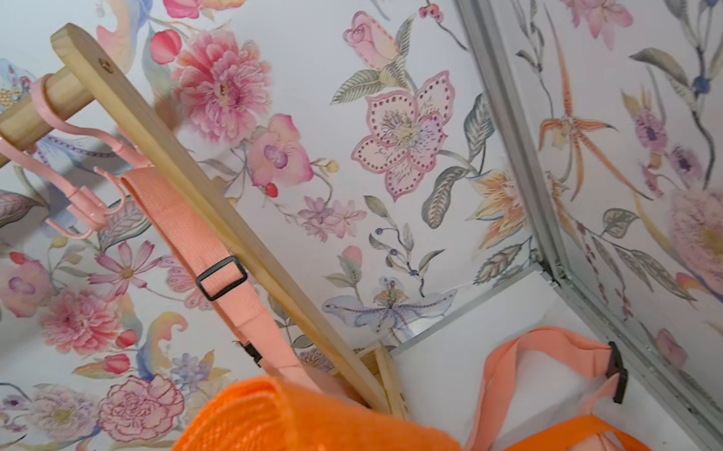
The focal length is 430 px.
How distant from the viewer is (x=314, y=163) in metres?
0.621

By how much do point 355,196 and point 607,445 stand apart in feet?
1.444

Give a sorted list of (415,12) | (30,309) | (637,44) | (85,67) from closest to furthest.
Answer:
(637,44) < (85,67) < (415,12) < (30,309)

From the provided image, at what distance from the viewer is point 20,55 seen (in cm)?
51.8

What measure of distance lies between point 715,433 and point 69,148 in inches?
32.74

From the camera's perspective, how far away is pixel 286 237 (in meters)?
0.665

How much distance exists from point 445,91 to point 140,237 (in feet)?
1.553

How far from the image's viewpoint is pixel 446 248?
717 millimetres

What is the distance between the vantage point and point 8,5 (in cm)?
49.9

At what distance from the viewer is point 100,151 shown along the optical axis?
1.884 feet

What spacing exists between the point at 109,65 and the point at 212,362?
0.499 metres

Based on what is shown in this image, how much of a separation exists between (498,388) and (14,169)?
0.677 meters

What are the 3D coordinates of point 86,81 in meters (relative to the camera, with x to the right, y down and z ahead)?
(-0.215, -0.103, 0.362)

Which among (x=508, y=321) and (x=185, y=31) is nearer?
(x=185, y=31)

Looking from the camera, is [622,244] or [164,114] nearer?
[622,244]

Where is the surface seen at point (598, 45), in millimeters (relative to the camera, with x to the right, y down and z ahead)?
(210, -146, 376)

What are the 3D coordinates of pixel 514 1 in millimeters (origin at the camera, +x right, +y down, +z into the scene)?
(172, -230, 486)

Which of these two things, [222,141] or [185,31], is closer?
[185,31]

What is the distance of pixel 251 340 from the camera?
45.7 cm

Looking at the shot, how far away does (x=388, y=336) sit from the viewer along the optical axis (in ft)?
2.569

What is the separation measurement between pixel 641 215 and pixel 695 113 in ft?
0.512

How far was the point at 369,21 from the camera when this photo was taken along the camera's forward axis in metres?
0.555

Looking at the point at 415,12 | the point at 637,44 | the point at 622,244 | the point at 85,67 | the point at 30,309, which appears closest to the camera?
the point at 637,44
